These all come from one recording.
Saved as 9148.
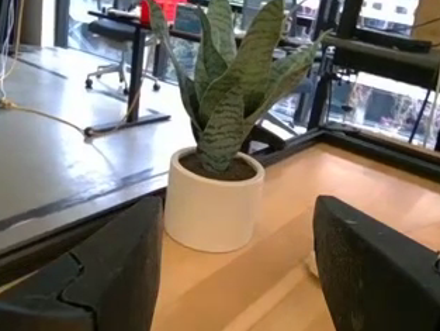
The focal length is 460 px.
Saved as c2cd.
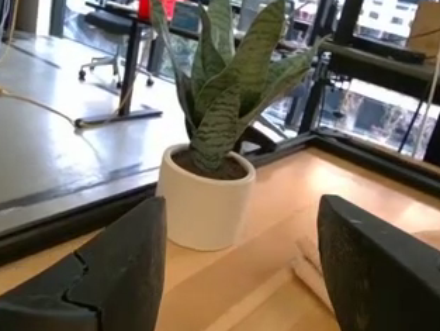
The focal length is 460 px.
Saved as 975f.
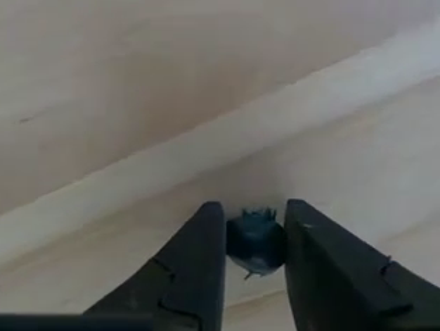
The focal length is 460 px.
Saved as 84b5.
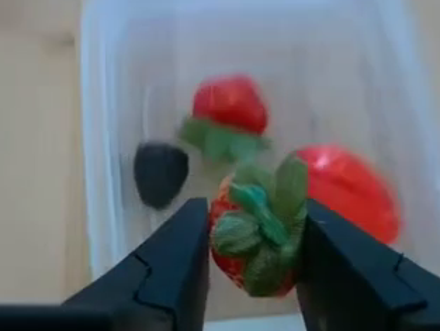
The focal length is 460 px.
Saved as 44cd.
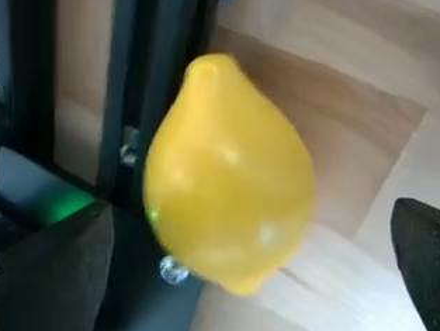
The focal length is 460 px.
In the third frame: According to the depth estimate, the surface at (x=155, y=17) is 0.10 m from the camera.
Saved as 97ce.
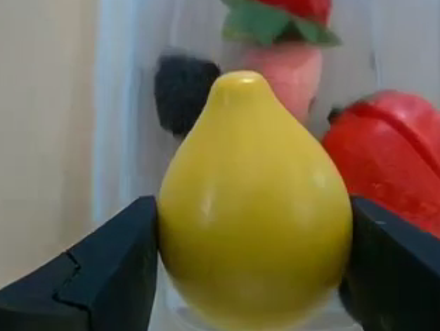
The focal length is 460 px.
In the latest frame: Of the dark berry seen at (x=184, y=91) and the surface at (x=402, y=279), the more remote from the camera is the dark berry seen at (x=184, y=91).
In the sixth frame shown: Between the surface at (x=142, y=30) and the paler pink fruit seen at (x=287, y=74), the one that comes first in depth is the paler pink fruit seen at (x=287, y=74).
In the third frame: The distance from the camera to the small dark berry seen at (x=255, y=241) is 0.10 m.
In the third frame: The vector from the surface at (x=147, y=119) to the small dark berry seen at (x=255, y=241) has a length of 0.04 m.
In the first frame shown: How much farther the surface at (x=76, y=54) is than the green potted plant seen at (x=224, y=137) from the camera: 4.57 m.
